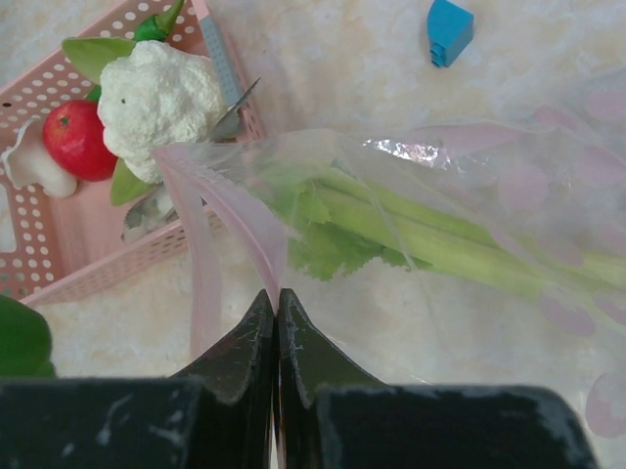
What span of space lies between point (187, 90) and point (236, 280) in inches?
6.57

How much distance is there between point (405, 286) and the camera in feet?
1.081

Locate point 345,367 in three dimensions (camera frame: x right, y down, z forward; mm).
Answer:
(6, 26, 81)

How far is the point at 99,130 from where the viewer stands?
14.69 inches

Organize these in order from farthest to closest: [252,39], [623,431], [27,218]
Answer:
[27,218]
[252,39]
[623,431]

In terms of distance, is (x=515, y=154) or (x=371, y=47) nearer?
(x=515, y=154)

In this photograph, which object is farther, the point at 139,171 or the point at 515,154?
the point at 139,171

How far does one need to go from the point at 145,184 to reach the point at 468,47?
0.293m

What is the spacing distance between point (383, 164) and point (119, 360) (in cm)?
31.6

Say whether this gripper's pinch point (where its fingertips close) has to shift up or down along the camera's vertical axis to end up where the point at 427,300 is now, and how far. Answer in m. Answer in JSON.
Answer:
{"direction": "down", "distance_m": 0.028}

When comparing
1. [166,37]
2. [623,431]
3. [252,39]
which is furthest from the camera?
[252,39]

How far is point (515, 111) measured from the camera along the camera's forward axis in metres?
0.318

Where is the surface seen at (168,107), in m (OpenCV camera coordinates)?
(-0.114, -0.100, 0.327)

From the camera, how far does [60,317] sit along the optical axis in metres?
0.442

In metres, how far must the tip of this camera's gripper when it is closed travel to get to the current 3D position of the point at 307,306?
0.207

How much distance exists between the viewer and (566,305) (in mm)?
296

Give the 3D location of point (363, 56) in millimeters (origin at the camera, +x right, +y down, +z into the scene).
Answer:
(42, -151, 361)

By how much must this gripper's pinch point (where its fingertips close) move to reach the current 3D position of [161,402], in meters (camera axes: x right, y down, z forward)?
(0.001, -0.009, -0.117)

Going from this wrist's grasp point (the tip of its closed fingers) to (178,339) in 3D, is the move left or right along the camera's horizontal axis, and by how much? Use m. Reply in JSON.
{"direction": "left", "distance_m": 0.114}

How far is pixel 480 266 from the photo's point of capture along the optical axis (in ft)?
1.008

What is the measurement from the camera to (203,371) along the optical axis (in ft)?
0.253

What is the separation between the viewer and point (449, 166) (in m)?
0.322

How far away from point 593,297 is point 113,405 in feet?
1.085

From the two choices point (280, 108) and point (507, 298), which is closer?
point (507, 298)

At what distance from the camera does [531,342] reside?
299mm

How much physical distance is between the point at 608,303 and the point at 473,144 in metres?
0.139

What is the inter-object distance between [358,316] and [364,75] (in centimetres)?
20.0
